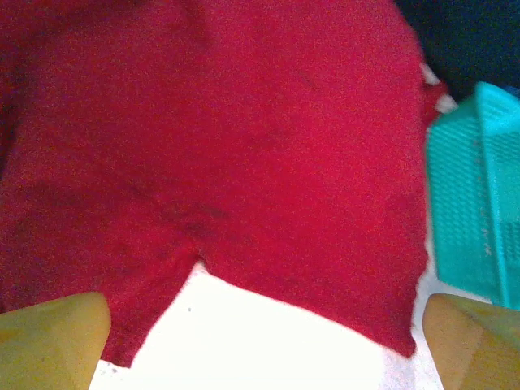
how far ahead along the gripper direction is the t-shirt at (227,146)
Something like 20.8 cm.
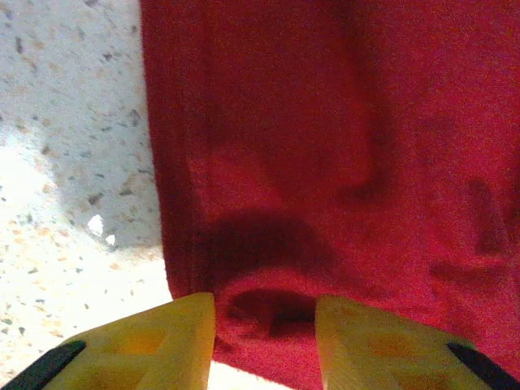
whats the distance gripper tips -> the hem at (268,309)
About 1.6 cm.
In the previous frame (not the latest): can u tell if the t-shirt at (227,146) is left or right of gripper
Left, that's it.
